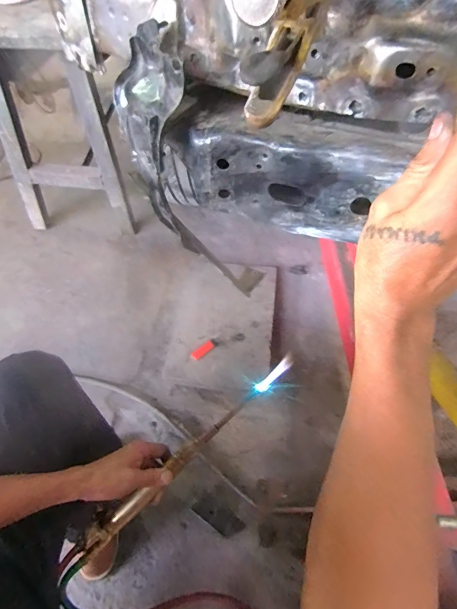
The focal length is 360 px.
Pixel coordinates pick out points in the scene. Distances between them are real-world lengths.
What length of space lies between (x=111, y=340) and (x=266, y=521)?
1.989ft

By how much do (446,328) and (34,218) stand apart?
1.318 m

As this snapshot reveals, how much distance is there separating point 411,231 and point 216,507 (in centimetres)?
74.5

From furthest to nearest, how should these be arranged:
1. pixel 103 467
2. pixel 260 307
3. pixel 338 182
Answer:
pixel 260 307 > pixel 103 467 > pixel 338 182

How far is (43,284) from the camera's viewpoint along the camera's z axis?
113.4 cm

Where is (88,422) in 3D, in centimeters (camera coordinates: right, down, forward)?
(-21.5, 18.2, 55.0)

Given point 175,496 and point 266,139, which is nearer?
point 266,139

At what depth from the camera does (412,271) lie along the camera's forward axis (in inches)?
8.91

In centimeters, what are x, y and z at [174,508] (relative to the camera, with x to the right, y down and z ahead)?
(-12.1, 45.6, 79.5)

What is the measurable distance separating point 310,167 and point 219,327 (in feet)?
2.203

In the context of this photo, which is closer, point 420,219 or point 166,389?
point 420,219

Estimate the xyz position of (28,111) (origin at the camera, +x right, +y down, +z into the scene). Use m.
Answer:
(-0.942, -0.910, 1.682)

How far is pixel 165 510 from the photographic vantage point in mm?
793

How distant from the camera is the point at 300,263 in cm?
116.6

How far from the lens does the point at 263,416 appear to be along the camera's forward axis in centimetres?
91.4

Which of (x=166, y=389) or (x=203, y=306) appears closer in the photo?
(x=166, y=389)

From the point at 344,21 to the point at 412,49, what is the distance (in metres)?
0.059

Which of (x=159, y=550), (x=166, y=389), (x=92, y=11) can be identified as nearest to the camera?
(x=92, y=11)

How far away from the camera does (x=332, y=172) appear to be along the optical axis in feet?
1.194

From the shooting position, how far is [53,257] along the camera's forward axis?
47.75 inches

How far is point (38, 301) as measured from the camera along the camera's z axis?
3.613 feet

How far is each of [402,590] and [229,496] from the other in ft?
2.121

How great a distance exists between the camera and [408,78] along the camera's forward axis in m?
0.297
